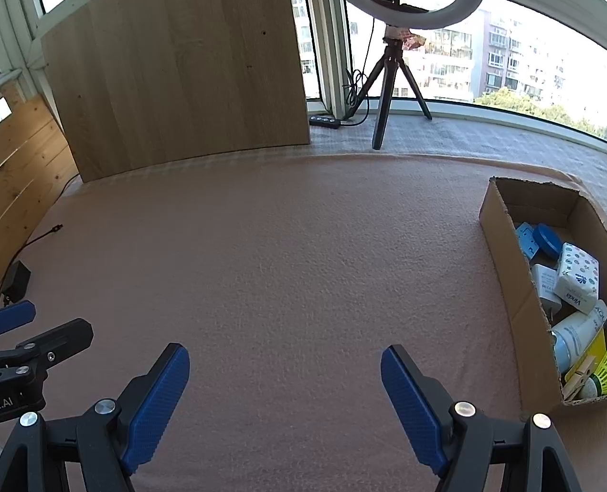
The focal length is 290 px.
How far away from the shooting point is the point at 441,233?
32.2 cm

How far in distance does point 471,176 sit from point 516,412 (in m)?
0.336

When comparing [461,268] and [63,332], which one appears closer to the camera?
[63,332]

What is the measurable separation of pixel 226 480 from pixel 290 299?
0.180 metres

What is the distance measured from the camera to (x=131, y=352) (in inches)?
10.20

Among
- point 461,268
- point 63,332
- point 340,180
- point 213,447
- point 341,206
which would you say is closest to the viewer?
point 63,332

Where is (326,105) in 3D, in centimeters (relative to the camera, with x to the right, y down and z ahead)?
(5.1, -29.1, 56.1)

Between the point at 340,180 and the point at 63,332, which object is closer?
the point at 63,332

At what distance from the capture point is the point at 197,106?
0.459 m

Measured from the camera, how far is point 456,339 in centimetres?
23.4

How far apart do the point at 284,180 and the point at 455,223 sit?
24.4 cm

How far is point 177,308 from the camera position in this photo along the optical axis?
292 mm

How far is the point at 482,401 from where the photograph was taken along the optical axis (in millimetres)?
191

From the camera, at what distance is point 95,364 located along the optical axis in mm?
249

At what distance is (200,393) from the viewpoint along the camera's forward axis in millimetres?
226

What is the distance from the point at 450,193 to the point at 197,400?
38.9cm

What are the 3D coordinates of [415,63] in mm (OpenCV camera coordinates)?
(244, -393, 511)
